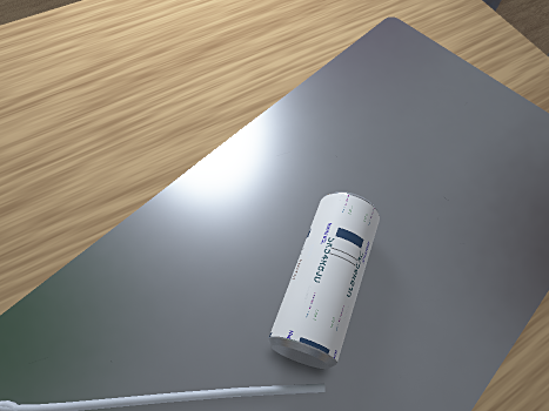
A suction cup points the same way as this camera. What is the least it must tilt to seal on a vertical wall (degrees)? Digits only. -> 61
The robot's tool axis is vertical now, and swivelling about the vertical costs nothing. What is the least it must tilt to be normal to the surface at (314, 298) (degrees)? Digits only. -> 9
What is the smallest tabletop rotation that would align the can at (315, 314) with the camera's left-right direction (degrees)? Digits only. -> 69
